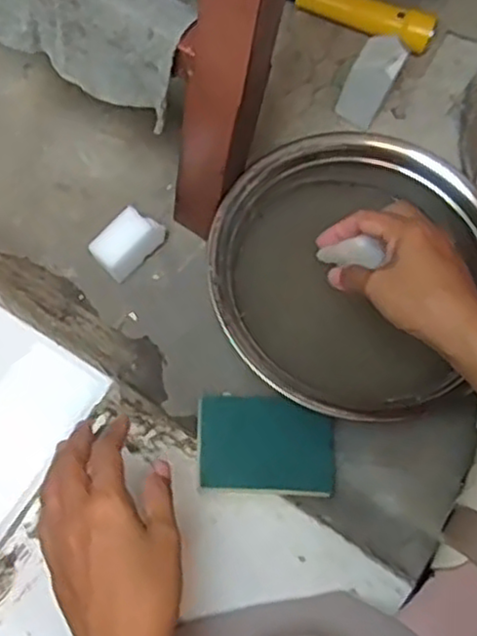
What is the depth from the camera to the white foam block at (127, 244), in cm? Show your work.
Opposite edges: (103, 268), (154, 219)
Real size across the line of sight ≈ 5.9 cm
Apparent size = √((154 − 103)² + (268 − 219)²) = 71 px
Focal length ≈ 710 px
Distance from the camera = focal length × real size ÷ apparent size = 710 × 5.9 ÷ 71 = 59.0 cm
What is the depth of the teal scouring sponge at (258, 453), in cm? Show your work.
Opposite edges: (198, 446), (334, 446)
Real size across the line of sight ≈ 10.5 cm
Apparent size = 334 − 198 = 136 px
Distance from the camera = focal length × real size ÷ apparent size = 710 × 10.5 ÷ 136 = 54.8 cm
